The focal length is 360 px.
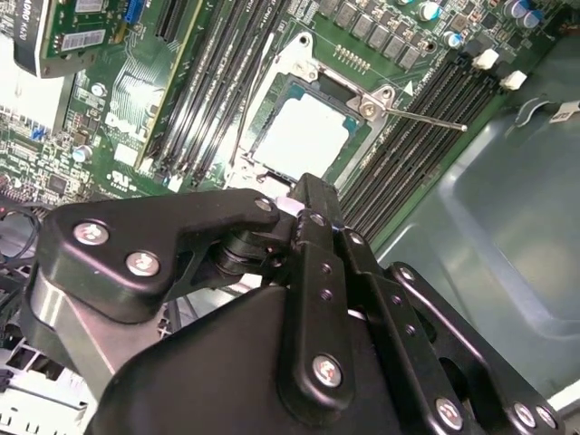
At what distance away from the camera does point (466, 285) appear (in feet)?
0.584

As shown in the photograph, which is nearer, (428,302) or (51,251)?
(51,251)

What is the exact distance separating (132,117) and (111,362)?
0.195 m

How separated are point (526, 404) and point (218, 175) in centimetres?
20.1

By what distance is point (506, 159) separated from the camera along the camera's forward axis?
0.197m

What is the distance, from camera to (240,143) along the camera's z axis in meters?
0.226

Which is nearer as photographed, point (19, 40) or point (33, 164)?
point (19, 40)

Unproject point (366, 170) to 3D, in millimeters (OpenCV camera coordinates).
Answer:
(50, -29, 232)

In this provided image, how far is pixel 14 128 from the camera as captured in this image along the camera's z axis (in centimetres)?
22.7

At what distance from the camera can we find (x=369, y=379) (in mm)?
74

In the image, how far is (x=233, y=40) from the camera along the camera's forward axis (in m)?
0.197

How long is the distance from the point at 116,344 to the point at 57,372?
0.776ft

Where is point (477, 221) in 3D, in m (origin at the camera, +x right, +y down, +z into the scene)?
(0.103, 0.003, 0.194)

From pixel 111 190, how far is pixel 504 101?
25.9cm

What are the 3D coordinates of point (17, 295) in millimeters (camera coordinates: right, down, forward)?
(-173, 51, 227)

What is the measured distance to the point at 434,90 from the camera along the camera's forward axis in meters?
0.206

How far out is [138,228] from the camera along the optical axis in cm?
7.6

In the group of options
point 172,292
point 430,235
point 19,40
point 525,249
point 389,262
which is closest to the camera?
point 172,292

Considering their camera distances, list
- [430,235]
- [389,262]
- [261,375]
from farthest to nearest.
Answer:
[389,262]
[430,235]
[261,375]

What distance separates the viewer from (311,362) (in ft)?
0.202

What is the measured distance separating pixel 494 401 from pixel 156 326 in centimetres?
7.8
